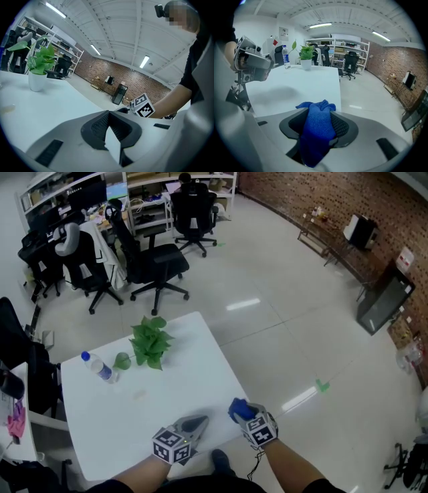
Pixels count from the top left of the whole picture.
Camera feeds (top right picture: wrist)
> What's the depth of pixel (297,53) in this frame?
I'd estimate 256.3 cm.
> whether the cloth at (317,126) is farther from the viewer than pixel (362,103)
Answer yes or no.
No
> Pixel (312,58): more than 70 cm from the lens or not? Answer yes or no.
Yes
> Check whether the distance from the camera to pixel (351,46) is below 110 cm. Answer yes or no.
No
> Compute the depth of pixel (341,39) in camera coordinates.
214.4 cm, roughly.
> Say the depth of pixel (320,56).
It's about 139.8 cm away.
